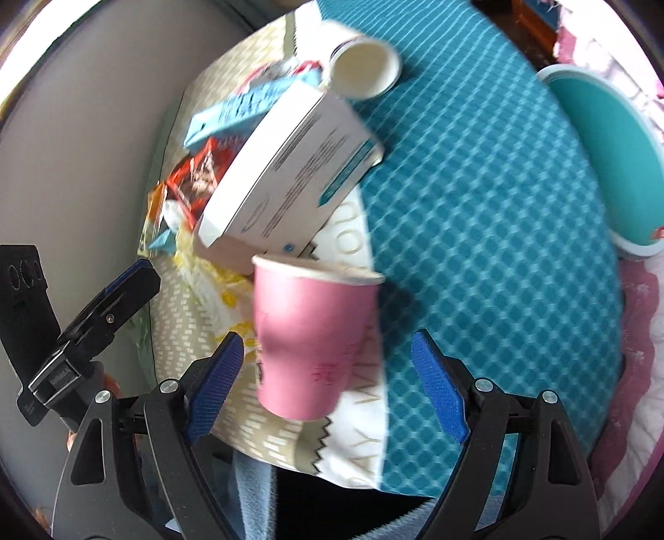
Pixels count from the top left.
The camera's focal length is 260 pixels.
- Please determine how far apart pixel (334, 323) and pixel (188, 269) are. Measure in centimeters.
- roughly 13.9 cm
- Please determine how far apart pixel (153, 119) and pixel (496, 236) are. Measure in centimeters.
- roughly 67.5 cm
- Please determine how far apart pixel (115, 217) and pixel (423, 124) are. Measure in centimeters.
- roughly 51.8 cm
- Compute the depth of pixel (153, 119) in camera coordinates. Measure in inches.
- roughly 16.6 in
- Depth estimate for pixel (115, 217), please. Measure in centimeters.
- roughly 35.9 cm
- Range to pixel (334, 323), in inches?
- roughly 4.5 in
